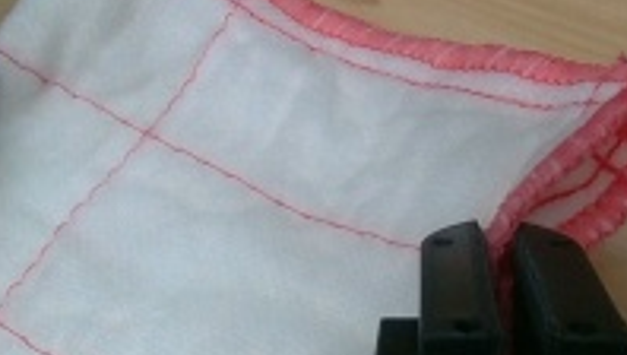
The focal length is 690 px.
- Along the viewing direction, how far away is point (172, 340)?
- It's 12 centimetres away.
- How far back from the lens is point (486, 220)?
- I'd estimate 11 centimetres.
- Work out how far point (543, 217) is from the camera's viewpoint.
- Around 11 centimetres.
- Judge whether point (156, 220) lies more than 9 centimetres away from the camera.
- yes
